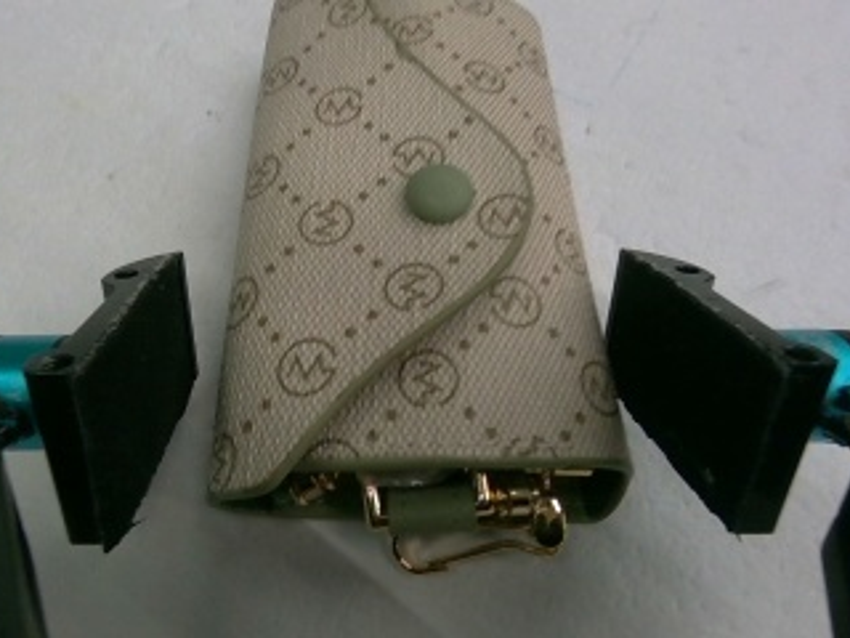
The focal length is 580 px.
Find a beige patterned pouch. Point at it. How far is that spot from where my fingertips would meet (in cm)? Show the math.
Where the fingertips would meet: pixel (398, 352), depth ~ 11.2 cm
Beige patterned pouch: pixel (418, 397), depth ~ 7.7 cm
Forward = object depth - fingertip depth = 7.7 - 11.2 = -3.5 cm
Right of the fingertips ~ 0.0 cm
Down from the fingertips ~ 0.4 cm
Straight-line distance = sqrt(forward**2 + right**2 + down**2) = sqrt((-3.5)**2 + 0.0**2 + 0.4**2) = 3.5 cm
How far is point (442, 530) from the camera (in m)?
0.080
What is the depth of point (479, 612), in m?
0.090
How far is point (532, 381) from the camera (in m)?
0.080
